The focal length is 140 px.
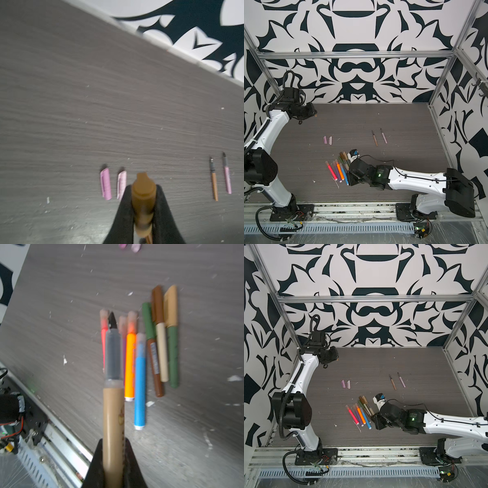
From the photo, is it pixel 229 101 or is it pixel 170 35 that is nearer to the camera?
pixel 170 35

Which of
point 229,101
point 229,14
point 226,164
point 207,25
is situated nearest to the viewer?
point 229,14

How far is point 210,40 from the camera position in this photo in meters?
0.354

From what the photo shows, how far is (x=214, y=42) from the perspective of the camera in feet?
1.176

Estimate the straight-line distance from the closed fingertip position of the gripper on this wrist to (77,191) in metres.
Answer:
0.232

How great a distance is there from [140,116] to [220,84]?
33.8cm

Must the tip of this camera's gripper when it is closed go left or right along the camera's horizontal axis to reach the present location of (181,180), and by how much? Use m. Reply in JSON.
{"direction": "right", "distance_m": 0.150}

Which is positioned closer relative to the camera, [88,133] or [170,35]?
[88,133]

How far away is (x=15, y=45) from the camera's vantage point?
28.2 cm

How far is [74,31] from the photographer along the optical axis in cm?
31.2

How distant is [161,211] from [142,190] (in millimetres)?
13

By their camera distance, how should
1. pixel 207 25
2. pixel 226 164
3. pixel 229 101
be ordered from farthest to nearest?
pixel 229 101, pixel 226 164, pixel 207 25

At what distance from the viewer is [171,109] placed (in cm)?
36.8

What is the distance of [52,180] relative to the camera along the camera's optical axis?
0.280 m

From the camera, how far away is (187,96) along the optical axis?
0.389 meters

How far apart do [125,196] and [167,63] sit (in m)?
0.379

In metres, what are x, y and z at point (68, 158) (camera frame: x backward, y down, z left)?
(-0.290, 0.067, 0.101)

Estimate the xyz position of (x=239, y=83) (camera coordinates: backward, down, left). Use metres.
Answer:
(-0.478, -0.143, -0.471)

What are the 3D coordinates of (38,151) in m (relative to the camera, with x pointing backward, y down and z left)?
(-0.278, 0.050, 0.149)

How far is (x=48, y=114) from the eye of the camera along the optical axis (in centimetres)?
28.7

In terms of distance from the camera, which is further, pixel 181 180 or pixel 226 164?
pixel 226 164

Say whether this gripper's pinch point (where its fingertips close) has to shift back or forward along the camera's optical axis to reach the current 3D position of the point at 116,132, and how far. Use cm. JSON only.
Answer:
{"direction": "forward", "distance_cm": 22.4}

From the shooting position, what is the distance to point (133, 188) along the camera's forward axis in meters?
0.075

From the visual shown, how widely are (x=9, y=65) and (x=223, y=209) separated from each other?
0.638m

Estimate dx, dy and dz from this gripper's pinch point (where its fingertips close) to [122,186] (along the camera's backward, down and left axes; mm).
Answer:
(-210, 84, 10)

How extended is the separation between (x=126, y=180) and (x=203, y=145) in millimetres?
257

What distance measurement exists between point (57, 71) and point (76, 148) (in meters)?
0.151
